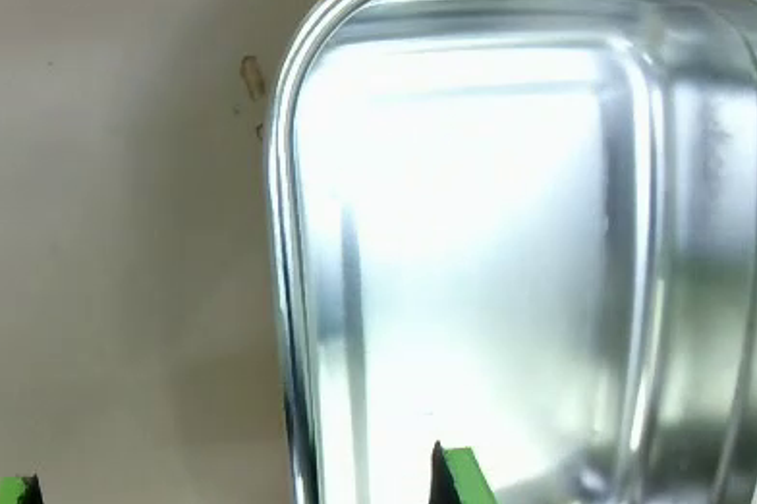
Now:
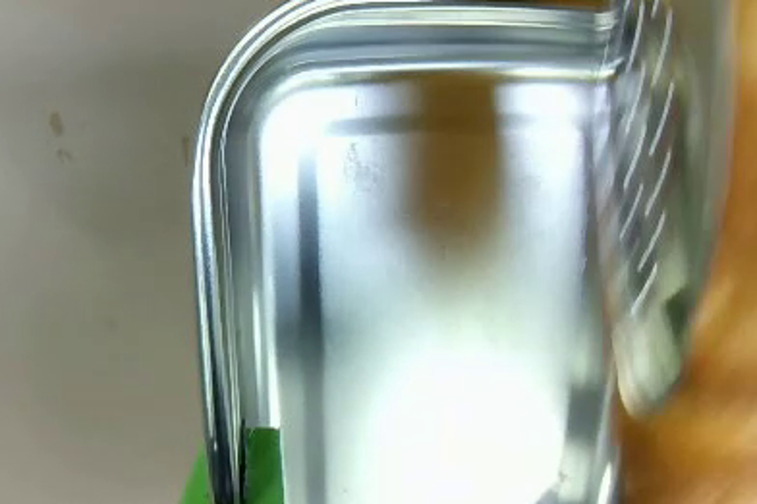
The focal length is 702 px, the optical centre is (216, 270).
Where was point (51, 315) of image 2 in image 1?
[240, 412]
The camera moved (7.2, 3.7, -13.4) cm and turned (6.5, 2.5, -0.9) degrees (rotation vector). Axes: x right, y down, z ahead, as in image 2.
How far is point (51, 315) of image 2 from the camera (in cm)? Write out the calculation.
Match in image 1: (240, 412)
Lens distortion: small
With the camera's turn undone = (240, 412) rotated by (-6.5, -2.5, 0.9) degrees = (207, 497)
Parallax in y = 497 - 315 = 182 px
Pixels from centre = 497 - 270 = 227 px
Depth = (focal length * move down - pixels from centre * move ahead) / parallax = (702 * 3.7 - 227 * (-13.4)) / 182 = (2597.4 - (-3041.8)) / 182 = 5639.2 / 182 = 31.0 cm
